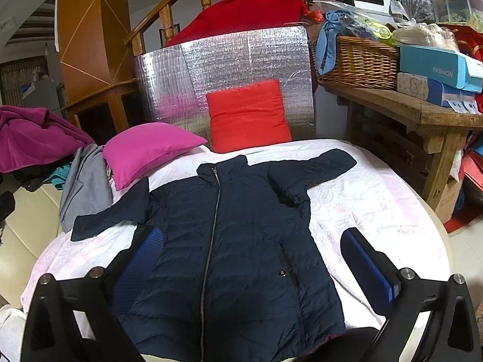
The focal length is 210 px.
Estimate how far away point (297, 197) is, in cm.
53.5
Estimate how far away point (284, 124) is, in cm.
105.6
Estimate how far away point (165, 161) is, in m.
0.80
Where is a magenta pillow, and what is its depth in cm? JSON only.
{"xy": [146, 146], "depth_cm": 74.8}
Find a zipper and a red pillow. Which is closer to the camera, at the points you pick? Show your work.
Zipper: at (203, 295), depth: about 33.5 cm
Red pillow: at (247, 116), depth: about 106.2 cm
Compare the depths: 33.5 < 106.2
Answer: zipper
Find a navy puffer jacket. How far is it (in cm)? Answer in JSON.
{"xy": [228, 282], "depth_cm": 35.9}
